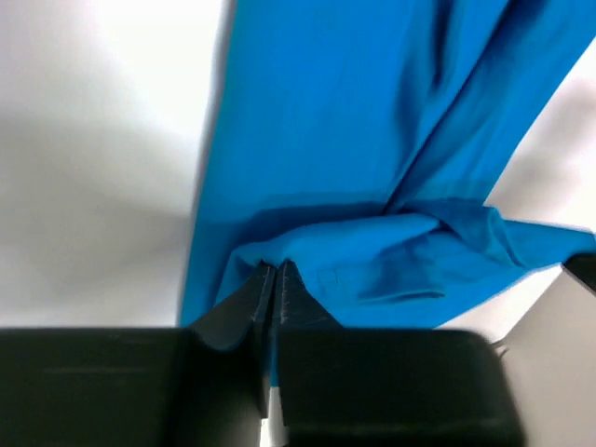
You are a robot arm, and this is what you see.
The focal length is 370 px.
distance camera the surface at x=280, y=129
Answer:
That's 14.9 cm.
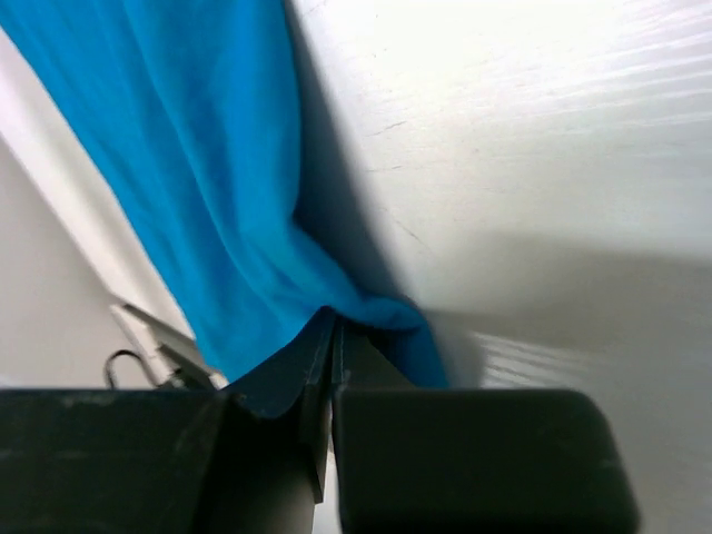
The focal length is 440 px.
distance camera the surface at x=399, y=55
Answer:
That's 8.3 cm.
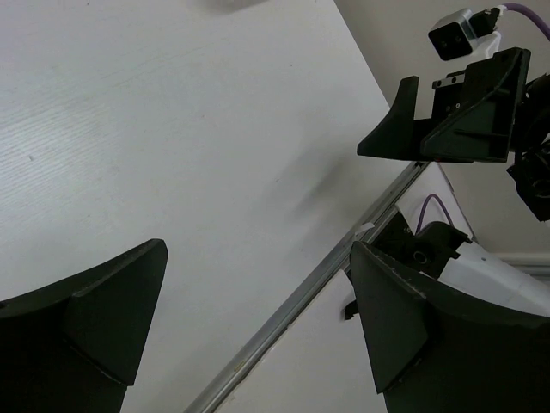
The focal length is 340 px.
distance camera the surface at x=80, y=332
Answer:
That's 8.4 cm.
